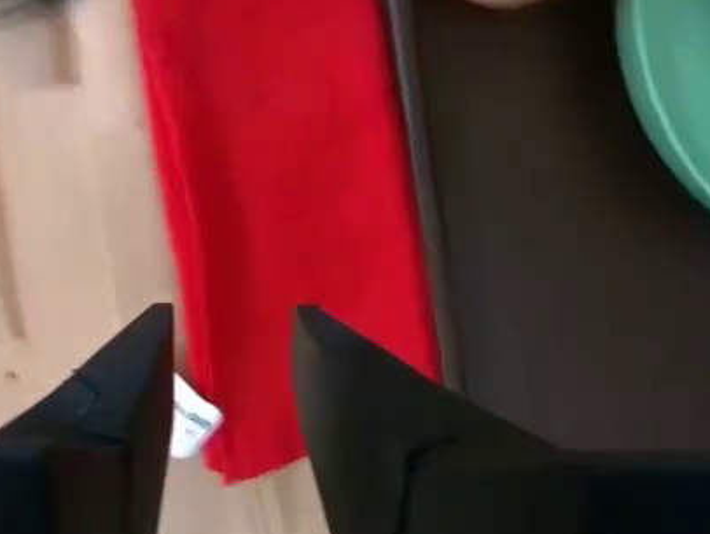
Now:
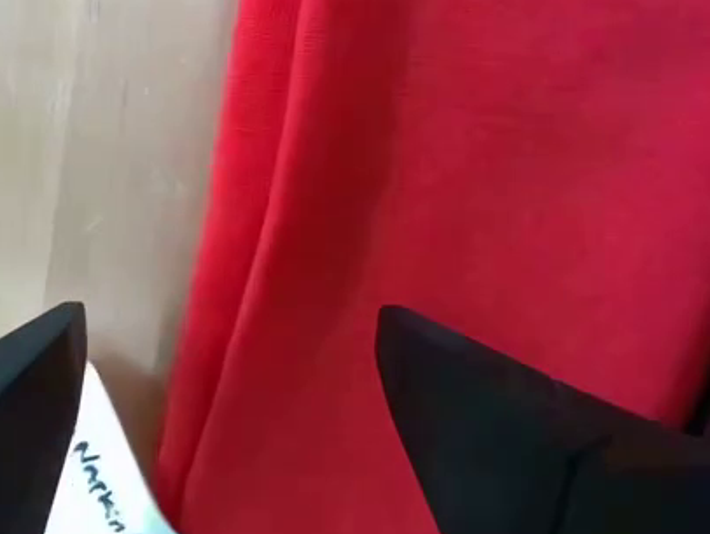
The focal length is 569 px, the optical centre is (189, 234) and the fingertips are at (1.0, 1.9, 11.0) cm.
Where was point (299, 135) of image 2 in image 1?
[200, 219]
